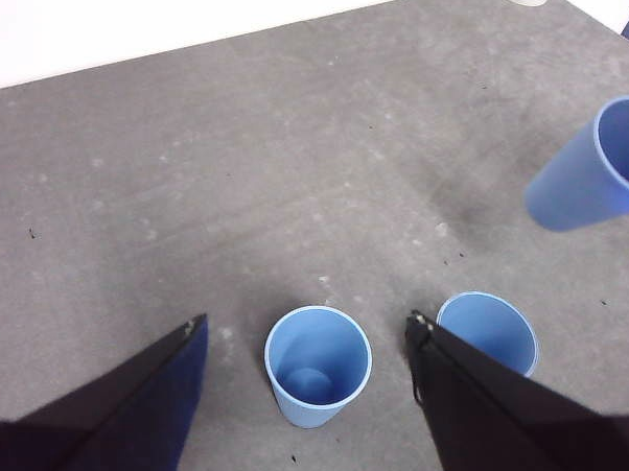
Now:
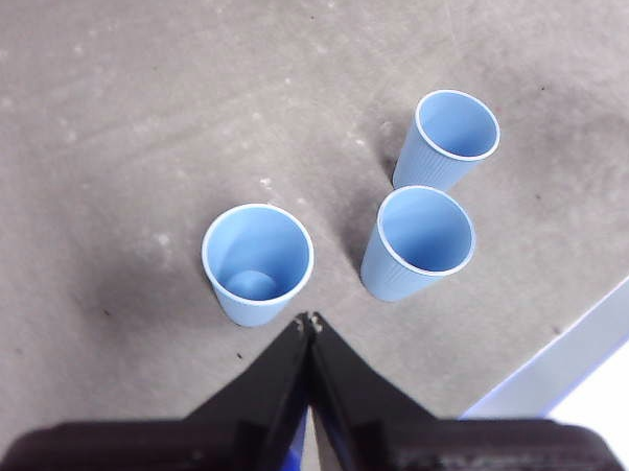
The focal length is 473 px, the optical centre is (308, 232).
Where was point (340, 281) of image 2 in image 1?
[396, 383]
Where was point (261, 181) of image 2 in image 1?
[320, 278]
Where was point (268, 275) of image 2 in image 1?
[324, 373]
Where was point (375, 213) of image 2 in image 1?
[433, 314]
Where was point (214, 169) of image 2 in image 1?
[276, 266]
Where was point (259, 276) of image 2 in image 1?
[316, 374]
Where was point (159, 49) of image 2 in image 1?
[232, 157]
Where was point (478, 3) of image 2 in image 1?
[530, 111]
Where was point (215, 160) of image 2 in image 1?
[278, 258]
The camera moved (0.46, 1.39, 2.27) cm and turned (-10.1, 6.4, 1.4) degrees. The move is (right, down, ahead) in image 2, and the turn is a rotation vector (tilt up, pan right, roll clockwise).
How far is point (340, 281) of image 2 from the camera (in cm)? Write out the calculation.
In image 1: (396, 383)
Lens distortion: small
Without the rotation = (396, 383) rotated by (10.1, -6.4, -1.4) degrees = (342, 292)
Disparity in y = 292 - 281 = 11 px
Pixels from centre = 292 - 232 = 60 px
Depth = (focal length * move down - pixels from centre * move ahead) / disparity = (473 * 1.39 - 60 * 2.27) / 11 = (657.47 - 136.2) / 11 = 521.27 / 11 = 47.4 cm
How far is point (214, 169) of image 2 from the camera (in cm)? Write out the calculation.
In image 1: (276, 266)
Lens distortion: small
Without the rotation = (276, 266) rotated by (10.1, -6.4, -1.4) degrees = (222, 184)
Disparity in y = 184 - 169 = 15 px
Pixels from centre = 184 - 232 = -48 px
Depth = (focal length * move down - pixels from centre * move ahead) / disparity = (473 * 1.39 - (-48) * 2.27) / 15 = (657.47 - (-108.96)) / 15 = 766.43 / 15 = 51.1 cm
